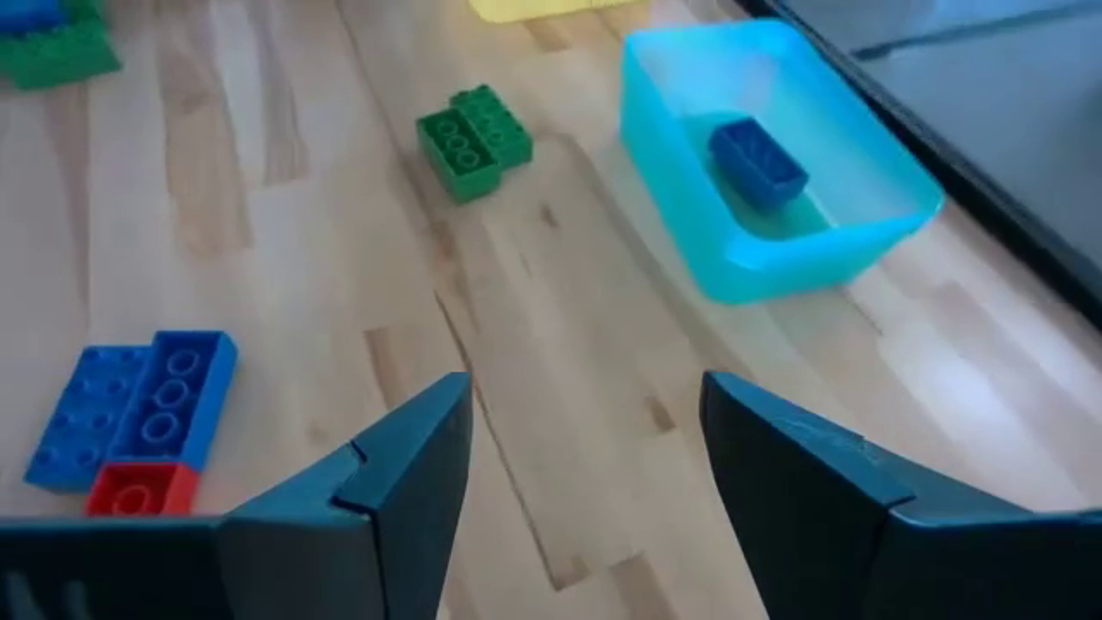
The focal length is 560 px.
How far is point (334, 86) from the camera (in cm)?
41.3
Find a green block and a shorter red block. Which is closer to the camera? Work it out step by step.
Green block: at (465, 162), depth ≈ 35.4 cm
Shorter red block: at (140, 489), depth ≈ 22.6 cm
Compare the depths: 22.6 < 35.4
Closer: shorter red block
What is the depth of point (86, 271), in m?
0.31
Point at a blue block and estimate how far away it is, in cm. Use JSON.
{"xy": [90, 410], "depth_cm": 24.4}
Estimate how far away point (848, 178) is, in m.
0.35
